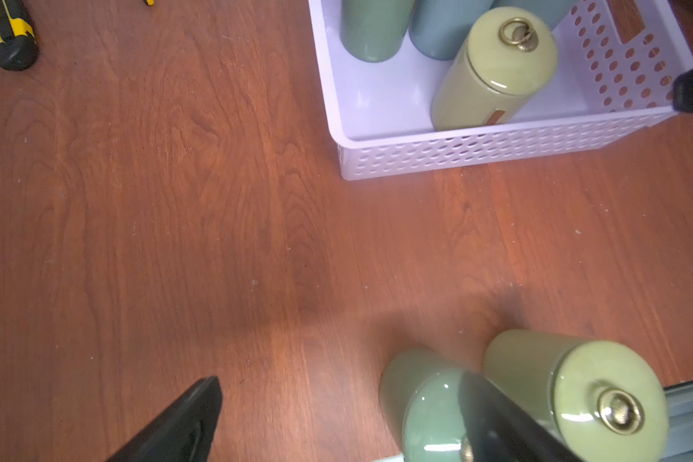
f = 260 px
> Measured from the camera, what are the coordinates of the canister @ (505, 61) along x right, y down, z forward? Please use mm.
(133, -133, 211)
